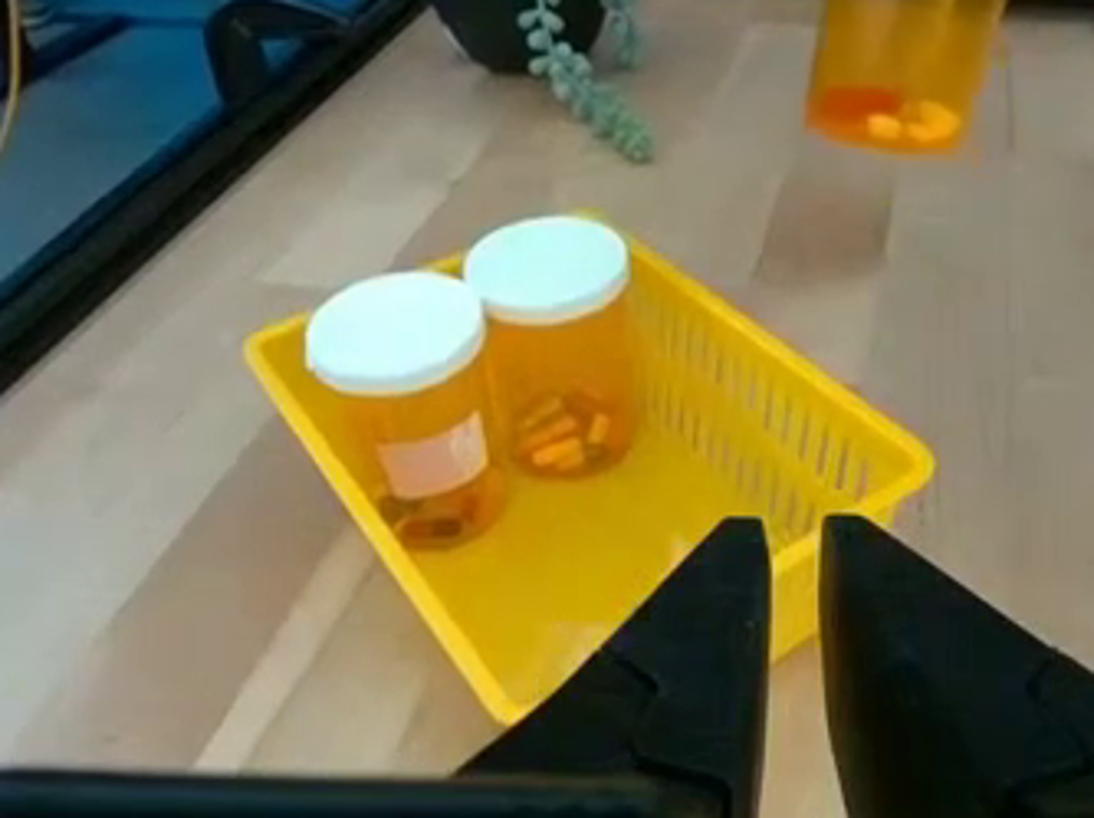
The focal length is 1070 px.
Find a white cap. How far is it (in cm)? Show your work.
Pixel: (399, 326)
Endpoints: (307, 335), (481, 335)
Size in the image = 481 - 307 = 174 px
Real size ≈ 4.5 cm
Depth = focal length × real size / size in the image = 1070 × 4.5 / 174 = 27.7 cm
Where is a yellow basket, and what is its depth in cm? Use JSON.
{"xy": [763, 441], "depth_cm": 29.2}
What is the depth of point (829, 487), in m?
0.273
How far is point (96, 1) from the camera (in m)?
3.154
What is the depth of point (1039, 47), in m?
0.562
